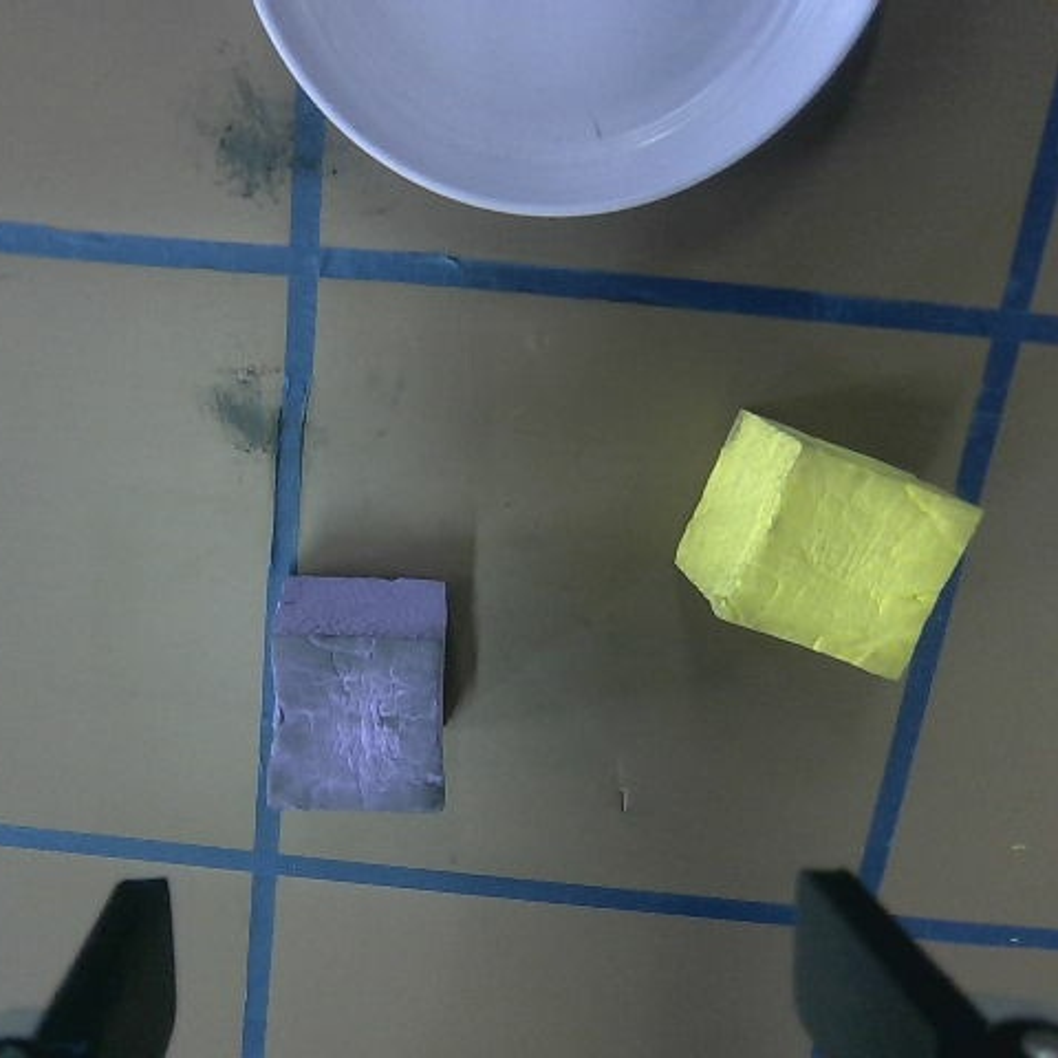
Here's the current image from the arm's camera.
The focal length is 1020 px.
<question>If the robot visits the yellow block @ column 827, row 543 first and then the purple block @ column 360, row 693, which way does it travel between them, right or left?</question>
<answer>Left</answer>
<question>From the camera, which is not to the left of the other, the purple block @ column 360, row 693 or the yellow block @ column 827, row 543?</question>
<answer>The yellow block</answer>
